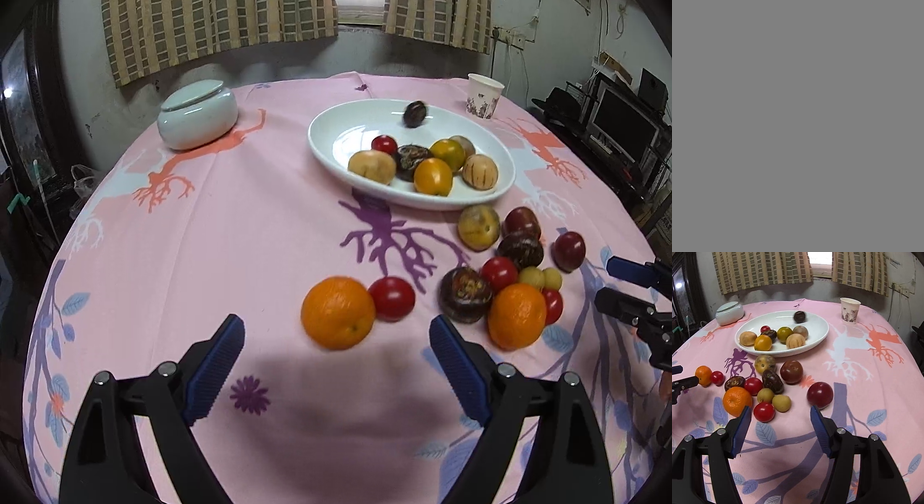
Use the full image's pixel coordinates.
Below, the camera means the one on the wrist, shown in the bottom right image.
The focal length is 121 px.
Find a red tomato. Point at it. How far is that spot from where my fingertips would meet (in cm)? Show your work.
Where the fingertips would meet: pixel (782, 410), depth: about 12.9 cm
Red tomato: pixel (763, 412), depth: about 16.0 cm
Ahead = object depth - fingertip depth = 16.0 - 12.9 = 3.1 cm
Right of the fingertips: about -2.5 cm
Down from the fingertips: about 1.2 cm
Straight-line distance = sqrt(ahead^2 + right^2 + down^2) = sqrt(3.1^2 + (-2.5)^2 + 1.2^2) = 4.2 cm
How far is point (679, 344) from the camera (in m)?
1.292
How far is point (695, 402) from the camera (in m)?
0.211
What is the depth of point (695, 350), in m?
0.356
